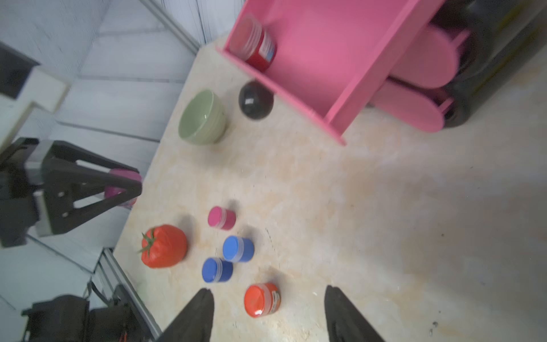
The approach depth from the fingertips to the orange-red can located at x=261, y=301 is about 71 mm.
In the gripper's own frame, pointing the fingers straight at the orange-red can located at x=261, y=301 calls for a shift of 11 mm to the left and 117 mm down.
